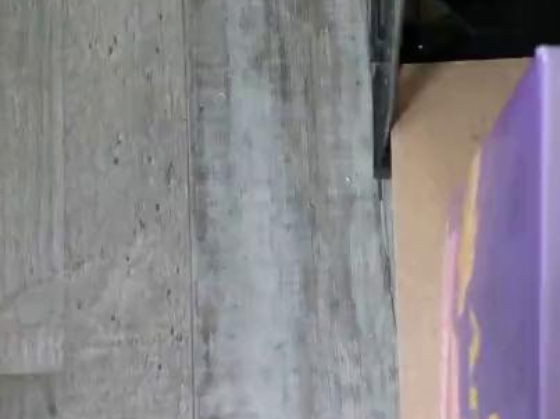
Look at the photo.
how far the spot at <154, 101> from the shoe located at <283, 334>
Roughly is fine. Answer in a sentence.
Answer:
This photo doesn't show any shoe.
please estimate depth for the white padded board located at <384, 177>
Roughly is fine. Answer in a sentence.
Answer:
The camera can't see the white padded board from here.
Is the wooden board located at <431, 211> nearer to the point the photo was taken from than the spot at <147, 122>?
Answer:
Yes.
Estimate depth: the spot at <371, 337>. Roughly is fine. Answer in a sentence.
Answer:
That's 372 mm.
